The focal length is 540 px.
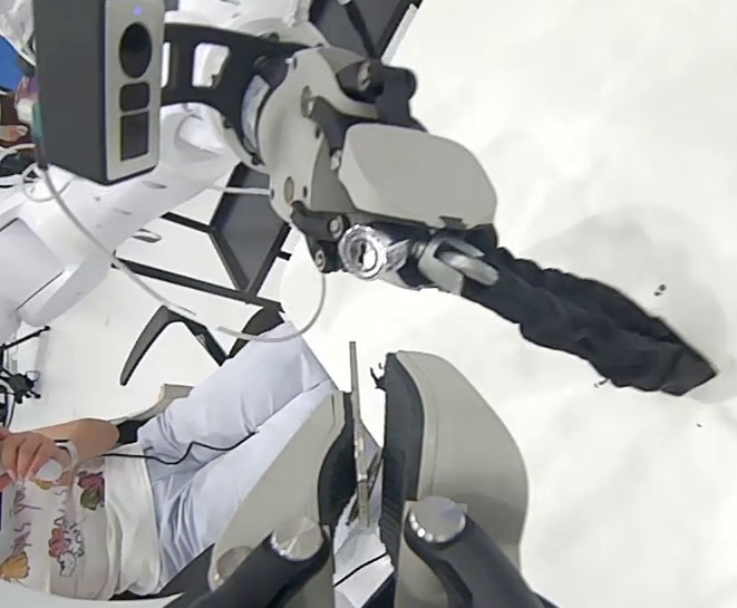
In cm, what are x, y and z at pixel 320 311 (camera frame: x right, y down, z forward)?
(-7.0, 1.2, 72.2)

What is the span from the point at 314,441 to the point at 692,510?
354 mm

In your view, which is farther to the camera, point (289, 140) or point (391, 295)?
point (391, 295)

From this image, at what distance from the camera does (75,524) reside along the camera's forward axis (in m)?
0.817

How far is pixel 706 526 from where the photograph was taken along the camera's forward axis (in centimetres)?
33.5

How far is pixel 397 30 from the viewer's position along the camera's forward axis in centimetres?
121.3

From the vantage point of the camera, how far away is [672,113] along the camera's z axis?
43.2 cm

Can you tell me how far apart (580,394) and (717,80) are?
0.260m

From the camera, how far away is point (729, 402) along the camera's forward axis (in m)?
0.348

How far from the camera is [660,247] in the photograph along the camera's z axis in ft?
1.355

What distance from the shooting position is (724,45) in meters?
0.414

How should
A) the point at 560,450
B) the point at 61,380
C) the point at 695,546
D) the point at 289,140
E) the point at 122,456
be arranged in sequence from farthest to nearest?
1. the point at 61,380
2. the point at 122,456
3. the point at 560,450
4. the point at 695,546
5. the point at 289,140

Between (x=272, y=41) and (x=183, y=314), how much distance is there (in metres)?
0.847

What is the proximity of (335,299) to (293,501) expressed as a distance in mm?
614

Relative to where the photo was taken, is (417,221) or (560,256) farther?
(560,256)

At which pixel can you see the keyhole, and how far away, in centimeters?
(362, 251), 21.1 centimeters

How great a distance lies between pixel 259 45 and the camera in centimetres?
27.5

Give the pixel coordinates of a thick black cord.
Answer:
(581, 322)

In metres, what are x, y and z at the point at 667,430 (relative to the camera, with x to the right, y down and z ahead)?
(0.218, 0.091, 0.373)
